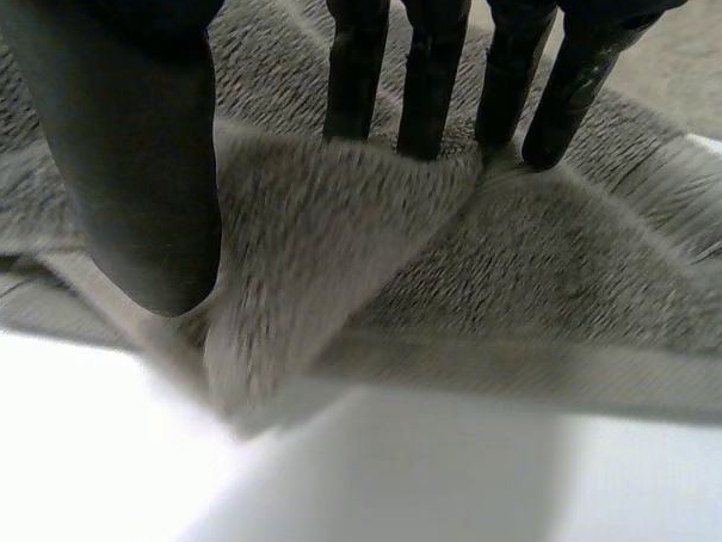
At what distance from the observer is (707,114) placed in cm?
55.6

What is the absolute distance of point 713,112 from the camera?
55.2 cm

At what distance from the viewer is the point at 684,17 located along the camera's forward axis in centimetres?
53.9

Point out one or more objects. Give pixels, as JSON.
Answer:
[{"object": "towel", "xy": [554, 257]}]

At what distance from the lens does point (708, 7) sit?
52.4 cm

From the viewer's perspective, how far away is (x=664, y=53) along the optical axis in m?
0.56
